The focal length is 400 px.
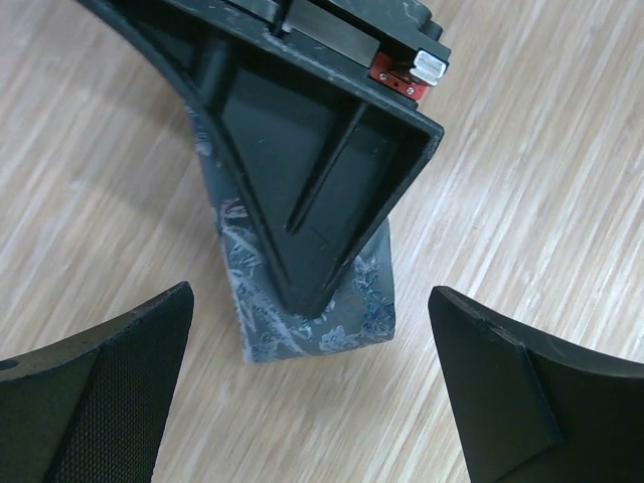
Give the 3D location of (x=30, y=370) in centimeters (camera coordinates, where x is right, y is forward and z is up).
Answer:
(-5.2, 7.0, -2.3)

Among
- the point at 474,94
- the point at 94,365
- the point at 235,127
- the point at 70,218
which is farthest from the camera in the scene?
the point at 474,94

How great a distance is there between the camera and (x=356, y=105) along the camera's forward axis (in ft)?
0.35

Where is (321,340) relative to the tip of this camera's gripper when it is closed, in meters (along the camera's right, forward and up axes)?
(0.003, 0.000, -0.018)

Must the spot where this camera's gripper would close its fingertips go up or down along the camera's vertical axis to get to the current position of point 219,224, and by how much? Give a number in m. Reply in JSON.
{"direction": "up", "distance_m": 0.025}

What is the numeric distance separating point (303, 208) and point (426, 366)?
0.373ft

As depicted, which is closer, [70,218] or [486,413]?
[486,413]

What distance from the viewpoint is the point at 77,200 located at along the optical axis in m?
0.18

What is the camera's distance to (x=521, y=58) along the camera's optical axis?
0.664 feet

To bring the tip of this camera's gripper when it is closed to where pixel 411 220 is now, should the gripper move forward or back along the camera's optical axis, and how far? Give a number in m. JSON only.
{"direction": "forward", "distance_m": 0.044}

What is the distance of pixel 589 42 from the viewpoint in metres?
0.21

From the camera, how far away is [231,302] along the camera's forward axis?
0.18m

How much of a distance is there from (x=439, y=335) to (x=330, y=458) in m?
0.09

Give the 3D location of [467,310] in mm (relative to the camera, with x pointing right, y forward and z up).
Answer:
(41, 113, -19)

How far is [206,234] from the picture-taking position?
0.18 m

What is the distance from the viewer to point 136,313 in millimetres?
109

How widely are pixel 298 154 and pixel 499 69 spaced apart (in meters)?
0.14

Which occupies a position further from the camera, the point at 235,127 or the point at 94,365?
the point at 235,127

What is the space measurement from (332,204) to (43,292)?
0.14 metres

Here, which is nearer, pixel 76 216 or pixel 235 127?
pixel 235 127

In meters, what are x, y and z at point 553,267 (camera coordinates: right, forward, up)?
(0.118, 0.200, -0.012)

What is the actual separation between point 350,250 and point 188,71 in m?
0.07

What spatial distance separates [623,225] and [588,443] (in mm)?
184

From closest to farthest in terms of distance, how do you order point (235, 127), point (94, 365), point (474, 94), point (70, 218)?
point (94, 365)
point (235, 127)
point (70, 218)
point (474, 94)

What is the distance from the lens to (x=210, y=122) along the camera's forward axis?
102 millimetres

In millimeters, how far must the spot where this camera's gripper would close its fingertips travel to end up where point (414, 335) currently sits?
69

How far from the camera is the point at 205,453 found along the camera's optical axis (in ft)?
0.59
